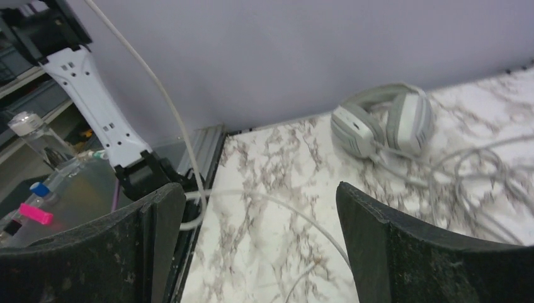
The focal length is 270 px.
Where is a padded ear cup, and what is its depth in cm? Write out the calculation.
Location: (356, 110)
Edges: (349, 102), (384, 139)
Size in pixels = √((384 − 349)² + (139 − 102)²) = 51 px
True size ≈ 9.0 cm
Distance from the camera = focal length × true size ÷ size in pixels = 270 × 9.0 ÷ 51 = 47.6 cm
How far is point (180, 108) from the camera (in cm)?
73.7
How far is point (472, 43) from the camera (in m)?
0.590
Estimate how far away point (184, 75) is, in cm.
67.3
